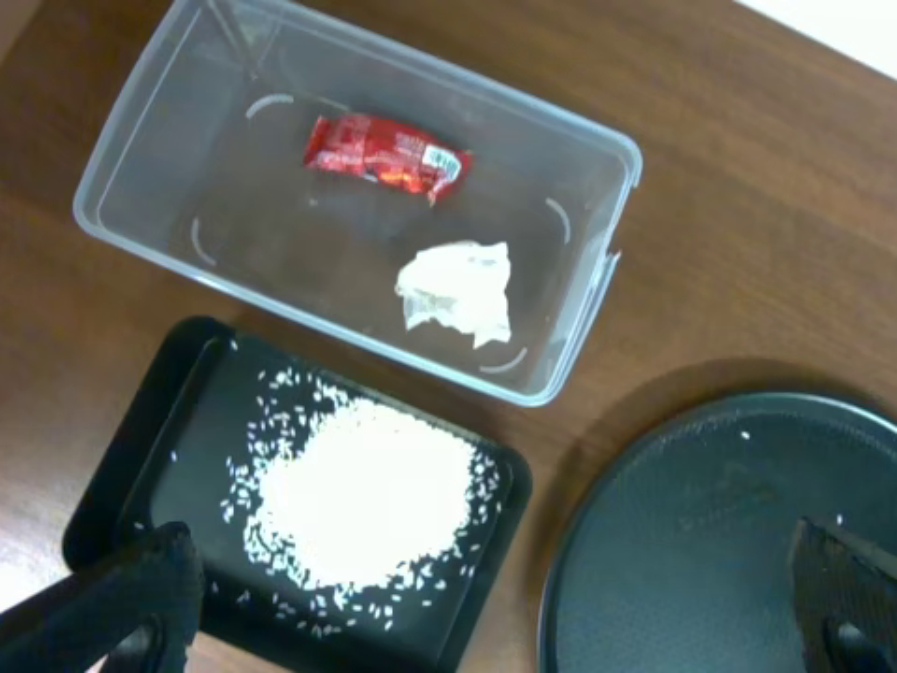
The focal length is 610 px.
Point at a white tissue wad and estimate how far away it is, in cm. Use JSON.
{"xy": [453, 279], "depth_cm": 43.4}
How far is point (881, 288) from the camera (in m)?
0.494
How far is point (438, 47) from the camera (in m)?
0.500
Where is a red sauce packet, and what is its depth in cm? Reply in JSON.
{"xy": [361, 146], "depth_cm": 44.5}
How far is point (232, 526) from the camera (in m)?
0.430
